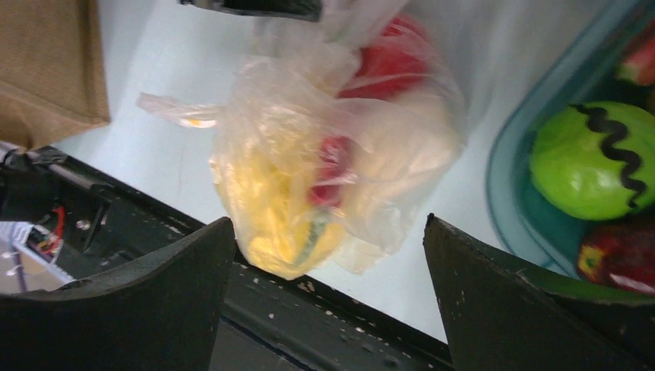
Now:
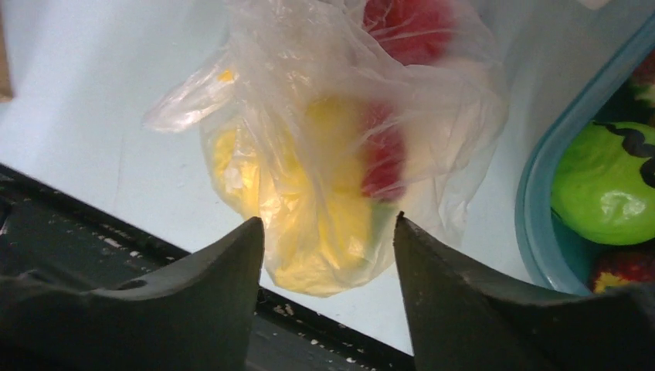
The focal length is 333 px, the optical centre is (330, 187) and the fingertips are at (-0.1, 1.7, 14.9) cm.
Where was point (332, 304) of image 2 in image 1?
[343, 280]
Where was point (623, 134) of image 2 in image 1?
[589, 113]
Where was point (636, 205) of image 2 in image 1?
[601, 177]
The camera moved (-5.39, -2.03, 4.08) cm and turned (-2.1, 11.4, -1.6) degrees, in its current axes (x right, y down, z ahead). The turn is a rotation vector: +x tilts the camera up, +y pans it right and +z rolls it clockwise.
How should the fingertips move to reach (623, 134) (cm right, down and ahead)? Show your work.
Same point in image 1: (589, 113)
Lens distortion: small
Without the rotation = (589, 113) rotated by (2.1, -11.4, 1.6) degrees = (499, 115)
Disparity in x = 499 - 623 = -124 px
Pixels from centre = 499 - 330 = 169 px
Depth = (focal length * move right - pixels from centre * move ahead) / disparity = (333 * (-5.39) - 169 * 4.08) / (-124) = (-1794.87 - 689.52) / (-124) = -2484.39 / (-124) = 20.0 cm
Right of the camera ~ 17.9 cm
Down from the camera ~ -3.2 cm
From the fingertips = (right, down, depth) - fingertips = (17.9, -3.2, 20.0) - (-0.1, 1.7, 14.9) = (18.0, -4.9, 5.1) cm
Between the fingers? no
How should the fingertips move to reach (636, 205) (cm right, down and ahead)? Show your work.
Same point in image 1: (601, 177)
Lens distortion: small
Without the rotation = (601, 177) rotated by (2.1, -11.4, 1.6) degrees = (506, 173)
Disparity in x = 506 - 636 = -130 px
Pixels from centre = 506 - 330 = 176 px
Depth = (focal length * move right - pixels from centre * move ahead) / disparity = (333 * (-5.39) - 176 * 4.08) / (-130) = (-1794.87 - 718.08) / (-130) = -2512.95 / (-130) = 19.3 cm
Right of the camera ~ 18.0 cm
Down from the camera ~ 1.1 cm
From the fingertips = (right, down, depth) - fingertips = (18.0, 1.1, 19.3) - (-0.1, 1.7, 14.9) = (18.1, -0.6, 4.4) cm
Between the fingers? no
